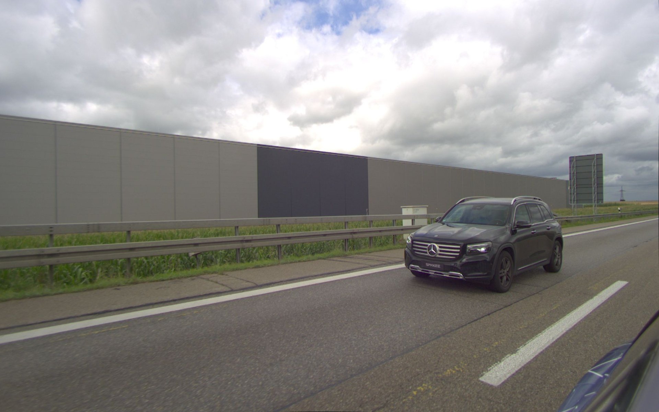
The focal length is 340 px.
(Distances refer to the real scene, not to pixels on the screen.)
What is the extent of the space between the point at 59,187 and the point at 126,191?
7.71m

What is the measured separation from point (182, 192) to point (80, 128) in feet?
51.7

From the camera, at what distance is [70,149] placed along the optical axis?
45.9 m

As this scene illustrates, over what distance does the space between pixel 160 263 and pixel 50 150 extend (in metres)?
44.0

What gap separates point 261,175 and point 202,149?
1161cm

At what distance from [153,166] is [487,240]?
55.1m

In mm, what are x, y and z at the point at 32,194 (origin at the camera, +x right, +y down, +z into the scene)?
(-37256, -925, 43345)

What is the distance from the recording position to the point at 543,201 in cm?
774

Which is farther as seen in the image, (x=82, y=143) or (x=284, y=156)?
(x=284, y=156)

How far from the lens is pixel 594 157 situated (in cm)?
4118

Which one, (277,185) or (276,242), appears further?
(277,185)

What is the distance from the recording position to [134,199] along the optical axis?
166 ft

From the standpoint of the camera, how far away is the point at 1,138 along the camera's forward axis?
41672 mm

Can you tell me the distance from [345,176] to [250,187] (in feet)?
77.9

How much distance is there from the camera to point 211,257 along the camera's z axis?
1539 cm

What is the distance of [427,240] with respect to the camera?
6.65 meters

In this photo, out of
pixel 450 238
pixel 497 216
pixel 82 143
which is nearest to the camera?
pixel 450 238

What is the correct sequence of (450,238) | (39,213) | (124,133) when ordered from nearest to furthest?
(450,238) → (39,213) → (124,133)

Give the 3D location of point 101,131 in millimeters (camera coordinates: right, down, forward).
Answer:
(-31594, -9632, 48149)

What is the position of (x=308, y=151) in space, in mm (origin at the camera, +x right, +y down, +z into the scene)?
(-3371, -10203, 70838)

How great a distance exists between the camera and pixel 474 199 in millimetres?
8068

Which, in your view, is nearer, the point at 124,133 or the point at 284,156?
the point at 124,133

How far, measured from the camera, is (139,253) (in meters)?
7.20
